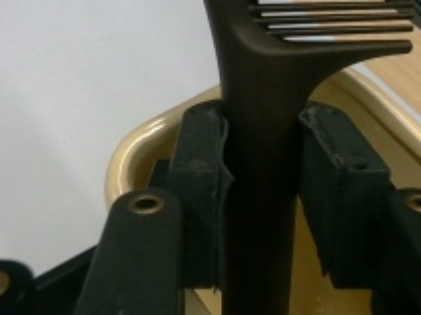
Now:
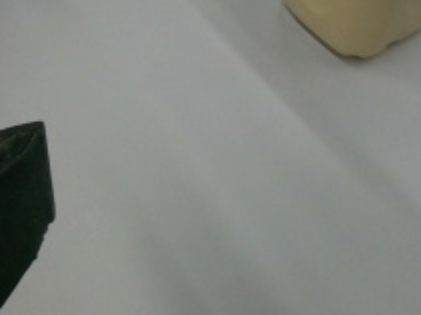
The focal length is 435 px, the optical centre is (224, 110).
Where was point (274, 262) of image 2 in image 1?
out of view
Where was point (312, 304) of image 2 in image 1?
out of view
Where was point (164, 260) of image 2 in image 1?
out of view
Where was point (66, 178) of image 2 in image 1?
out of view
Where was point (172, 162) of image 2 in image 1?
out of view
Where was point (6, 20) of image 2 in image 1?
out of view
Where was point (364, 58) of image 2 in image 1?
out of view
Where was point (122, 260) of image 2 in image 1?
out of view
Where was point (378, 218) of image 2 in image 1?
out of view
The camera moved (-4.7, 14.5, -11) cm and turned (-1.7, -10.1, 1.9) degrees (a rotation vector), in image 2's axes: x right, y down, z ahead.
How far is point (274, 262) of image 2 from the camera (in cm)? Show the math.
Same point in image 1: out of view, so can't triangulate
Estimated depth: about 20.4 cm
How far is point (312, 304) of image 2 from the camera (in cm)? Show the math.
Same point in image 1: out of view, so can't triangulate
Estimated depth: about 19.4 cm
